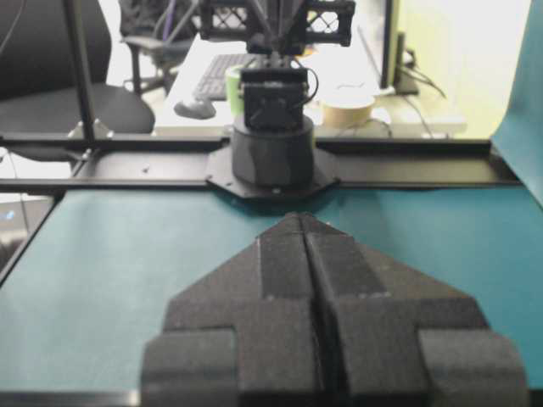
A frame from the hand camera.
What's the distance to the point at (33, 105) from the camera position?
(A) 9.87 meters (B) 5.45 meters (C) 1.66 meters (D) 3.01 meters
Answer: C
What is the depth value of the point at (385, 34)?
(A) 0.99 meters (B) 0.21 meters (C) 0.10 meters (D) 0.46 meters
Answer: A
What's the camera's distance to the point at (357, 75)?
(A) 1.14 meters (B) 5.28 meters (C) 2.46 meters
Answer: A
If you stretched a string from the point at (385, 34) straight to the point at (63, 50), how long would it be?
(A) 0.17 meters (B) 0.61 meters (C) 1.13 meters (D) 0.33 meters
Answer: C
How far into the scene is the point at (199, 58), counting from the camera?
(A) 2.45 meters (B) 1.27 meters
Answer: B
